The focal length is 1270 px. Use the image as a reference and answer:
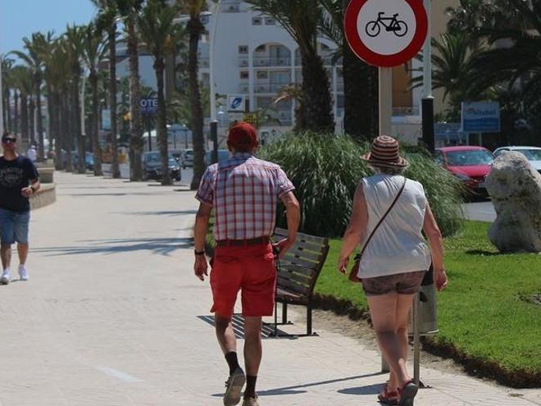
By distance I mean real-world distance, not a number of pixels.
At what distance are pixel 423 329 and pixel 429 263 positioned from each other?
96 centimetres

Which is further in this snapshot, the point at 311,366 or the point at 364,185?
the point at 311,366

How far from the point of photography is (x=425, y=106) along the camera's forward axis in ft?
68.0

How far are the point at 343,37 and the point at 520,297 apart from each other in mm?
12910

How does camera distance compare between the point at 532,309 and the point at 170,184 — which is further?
the point at 170,184

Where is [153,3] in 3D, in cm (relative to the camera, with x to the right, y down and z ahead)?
(-605, -1032, 6609)

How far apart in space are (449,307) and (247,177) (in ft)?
12.7

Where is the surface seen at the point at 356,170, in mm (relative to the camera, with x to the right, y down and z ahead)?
(1310, -502, 19468)

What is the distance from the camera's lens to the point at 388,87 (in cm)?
1003

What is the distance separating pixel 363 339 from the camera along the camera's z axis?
36.2 ft

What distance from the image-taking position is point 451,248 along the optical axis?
17468mm

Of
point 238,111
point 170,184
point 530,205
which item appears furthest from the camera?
point 170,184

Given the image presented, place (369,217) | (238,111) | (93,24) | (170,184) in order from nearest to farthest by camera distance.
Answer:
(369,217)
(238,111)
(170,184)
(93,24)

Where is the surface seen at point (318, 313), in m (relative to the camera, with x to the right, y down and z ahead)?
(0.48, 1.10, 12.65)

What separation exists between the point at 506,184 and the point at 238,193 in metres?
8.82

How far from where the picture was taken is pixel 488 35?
56281 millimetres

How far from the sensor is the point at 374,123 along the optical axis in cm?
2285

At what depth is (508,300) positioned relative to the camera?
37.9 feet

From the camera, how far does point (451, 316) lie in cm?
1062

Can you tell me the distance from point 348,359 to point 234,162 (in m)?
2.64

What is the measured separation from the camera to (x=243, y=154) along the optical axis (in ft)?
26.3

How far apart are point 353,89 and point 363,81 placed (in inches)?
10.3

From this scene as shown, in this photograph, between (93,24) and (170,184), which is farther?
(93,24)
